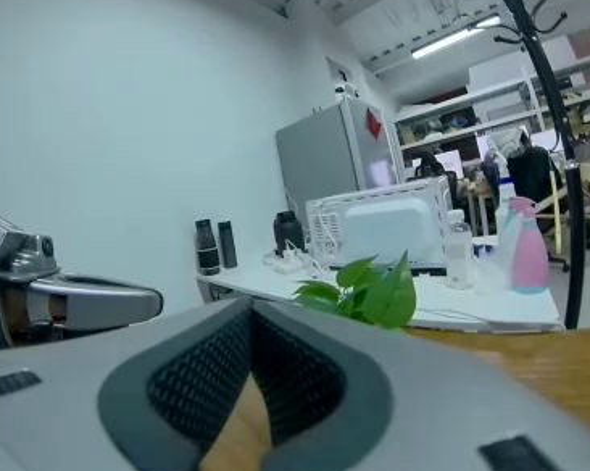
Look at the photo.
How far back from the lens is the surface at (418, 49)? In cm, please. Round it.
225 centimetres
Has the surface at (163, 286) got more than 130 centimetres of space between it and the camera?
no
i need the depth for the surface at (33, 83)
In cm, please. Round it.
47 centimetres
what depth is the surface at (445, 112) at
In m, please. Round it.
3.00 metres
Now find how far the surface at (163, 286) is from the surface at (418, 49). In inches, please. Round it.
133 inches
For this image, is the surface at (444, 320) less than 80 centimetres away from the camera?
yes
